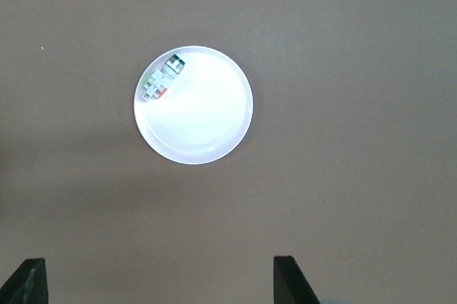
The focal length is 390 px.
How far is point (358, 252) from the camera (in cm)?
63.6
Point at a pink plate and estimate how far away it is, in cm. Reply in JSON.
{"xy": [212, 132], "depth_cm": 61.5}
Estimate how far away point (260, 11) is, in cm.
59.8
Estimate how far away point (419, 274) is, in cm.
63.8
